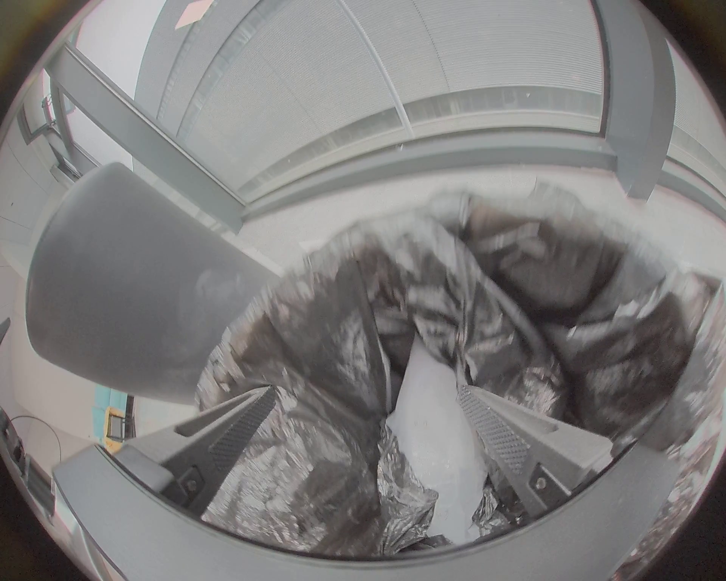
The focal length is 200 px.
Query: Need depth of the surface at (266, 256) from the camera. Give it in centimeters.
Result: Maybe 61.5 cm.
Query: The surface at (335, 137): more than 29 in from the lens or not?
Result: no
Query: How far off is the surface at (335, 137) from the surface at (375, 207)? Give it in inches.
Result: 10.5 in
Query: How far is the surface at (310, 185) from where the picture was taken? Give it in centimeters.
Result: Depth: 58.4 cm.
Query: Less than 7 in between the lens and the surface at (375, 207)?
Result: no
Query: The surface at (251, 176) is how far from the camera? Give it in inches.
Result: 27.1 in.
